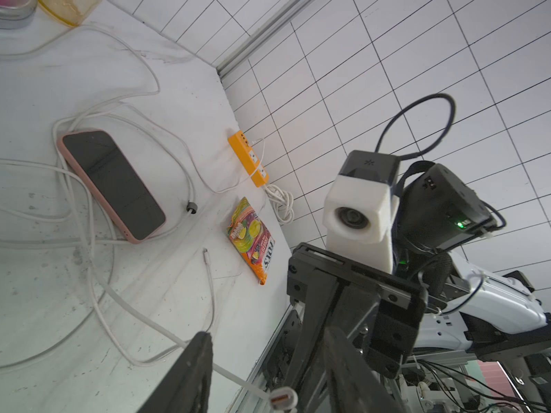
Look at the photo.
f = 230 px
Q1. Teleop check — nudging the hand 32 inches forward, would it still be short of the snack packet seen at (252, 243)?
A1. No

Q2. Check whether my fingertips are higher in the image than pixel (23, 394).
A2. Yes.

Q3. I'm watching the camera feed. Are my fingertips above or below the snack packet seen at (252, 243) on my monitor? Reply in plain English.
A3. The fingertips appear below the snack packet seen at (252, 243) in the photo.

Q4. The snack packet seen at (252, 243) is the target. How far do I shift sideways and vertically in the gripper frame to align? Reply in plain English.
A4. It's 0.4 inches left and 8.5 inches down in the gripper's frame.

